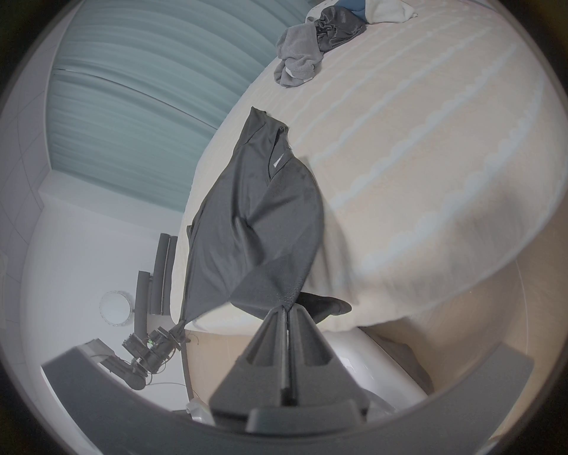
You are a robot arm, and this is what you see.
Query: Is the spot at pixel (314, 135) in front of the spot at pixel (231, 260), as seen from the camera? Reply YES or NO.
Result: YES.
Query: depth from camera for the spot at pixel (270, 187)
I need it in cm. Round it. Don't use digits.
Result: Twenty-four centimetres.
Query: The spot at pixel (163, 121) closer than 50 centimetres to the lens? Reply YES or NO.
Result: NO.
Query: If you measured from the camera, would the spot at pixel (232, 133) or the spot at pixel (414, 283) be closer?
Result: The spot at pixel (414, 283).
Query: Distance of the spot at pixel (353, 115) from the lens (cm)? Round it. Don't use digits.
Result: Eighteen centimetres.
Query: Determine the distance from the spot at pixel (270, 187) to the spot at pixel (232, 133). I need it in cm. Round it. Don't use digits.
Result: Fifty-nine centimetres.
